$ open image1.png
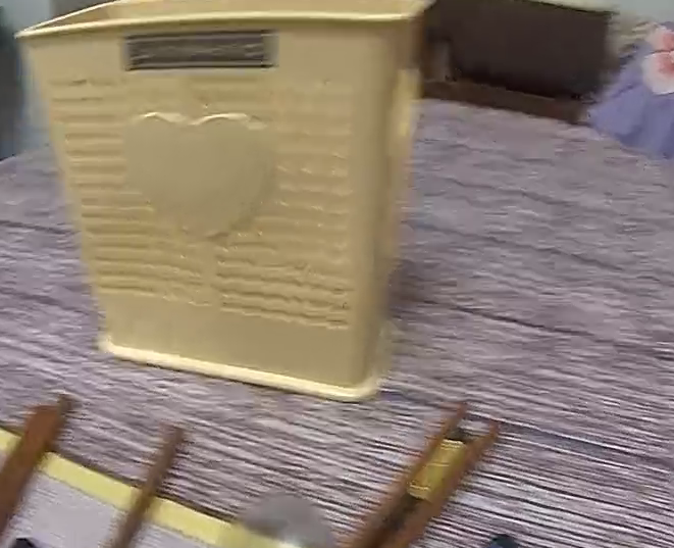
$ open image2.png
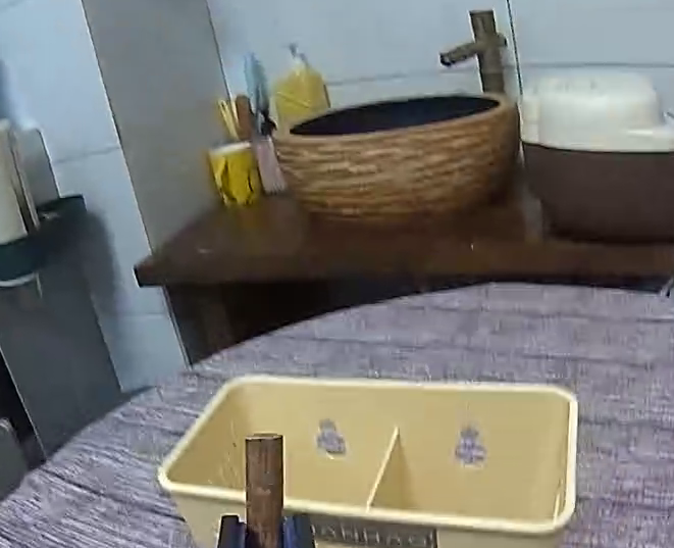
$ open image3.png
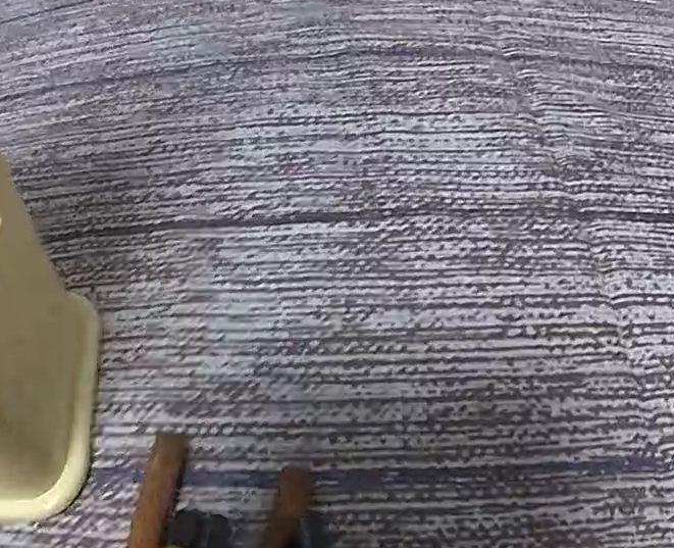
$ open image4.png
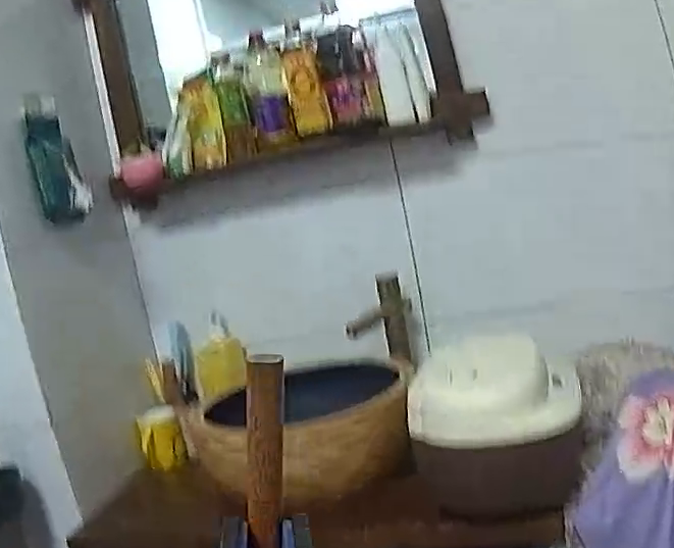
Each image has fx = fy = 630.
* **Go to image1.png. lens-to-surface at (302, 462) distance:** 0.225 meters
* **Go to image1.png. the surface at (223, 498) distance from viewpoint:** 0.209 meters
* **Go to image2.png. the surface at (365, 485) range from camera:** 0.259 meters
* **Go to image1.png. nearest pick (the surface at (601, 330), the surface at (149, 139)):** The surface at (149, 139)
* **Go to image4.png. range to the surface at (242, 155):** 1.149 meters
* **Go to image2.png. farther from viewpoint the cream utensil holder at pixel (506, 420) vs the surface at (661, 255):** The surface at (661, 255)
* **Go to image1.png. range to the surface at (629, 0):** 1.038 meters
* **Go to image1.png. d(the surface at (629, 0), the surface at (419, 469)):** 1.157 meters
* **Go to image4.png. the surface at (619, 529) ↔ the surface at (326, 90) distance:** 0.833 meters
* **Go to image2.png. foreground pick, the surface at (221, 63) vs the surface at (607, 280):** The surface at (607, 280)
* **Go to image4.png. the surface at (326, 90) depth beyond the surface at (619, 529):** 0.396 meters
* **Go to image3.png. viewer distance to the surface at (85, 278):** 0.167 meters
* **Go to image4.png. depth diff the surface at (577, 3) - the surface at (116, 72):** -0.176 meters
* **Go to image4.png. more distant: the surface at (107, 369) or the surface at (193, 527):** The surface at (107, 369)
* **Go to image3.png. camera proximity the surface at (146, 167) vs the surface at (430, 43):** The surface at (146, 167)
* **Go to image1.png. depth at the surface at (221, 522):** 0.200 meters
